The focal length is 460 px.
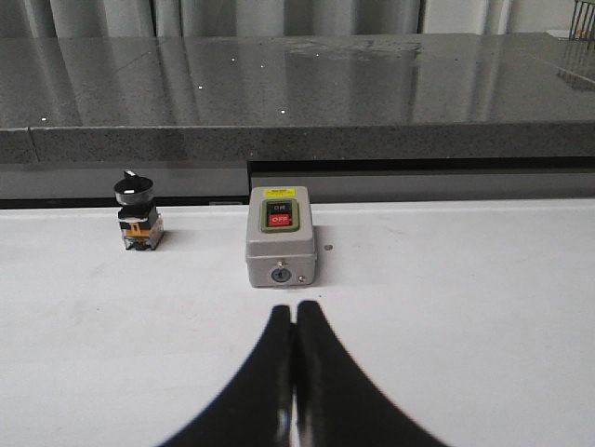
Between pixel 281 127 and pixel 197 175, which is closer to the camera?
pixel 281 127

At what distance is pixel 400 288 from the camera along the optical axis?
0.392 meters

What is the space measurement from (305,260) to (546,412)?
0.632 feet

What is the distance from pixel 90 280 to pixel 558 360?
375 mm

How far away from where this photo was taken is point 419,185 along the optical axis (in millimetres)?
524

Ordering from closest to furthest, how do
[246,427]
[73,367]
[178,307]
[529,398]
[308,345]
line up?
[246,427]
[308,345]
[529,398]
[73,367]
[178,307]

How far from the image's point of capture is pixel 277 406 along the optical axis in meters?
0.069

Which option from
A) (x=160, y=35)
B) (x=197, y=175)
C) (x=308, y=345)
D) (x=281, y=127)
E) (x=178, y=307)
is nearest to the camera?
(x=308, y=345)

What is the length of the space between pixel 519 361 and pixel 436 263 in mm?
119

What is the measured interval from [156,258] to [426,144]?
0.296 meters

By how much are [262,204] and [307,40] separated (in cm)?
60.3

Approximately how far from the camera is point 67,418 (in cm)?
28.7

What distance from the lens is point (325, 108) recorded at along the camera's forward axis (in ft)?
1.720

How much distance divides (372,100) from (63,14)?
2.591ft

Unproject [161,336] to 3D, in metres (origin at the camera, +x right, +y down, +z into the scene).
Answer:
(-0.100, 0.093, 0.347)

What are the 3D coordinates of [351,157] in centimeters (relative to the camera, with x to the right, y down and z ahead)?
(6.1, -5.8, 48.8)

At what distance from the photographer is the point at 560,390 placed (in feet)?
0.979

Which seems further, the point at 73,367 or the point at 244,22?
the point at 244,22

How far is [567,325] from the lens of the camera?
350 mm

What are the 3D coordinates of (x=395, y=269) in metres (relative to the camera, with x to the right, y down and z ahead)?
(0.091, 0.051, 0.414)

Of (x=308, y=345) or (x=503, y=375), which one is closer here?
(x=308, y=345)

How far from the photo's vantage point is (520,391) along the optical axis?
298mm

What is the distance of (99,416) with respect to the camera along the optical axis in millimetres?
288
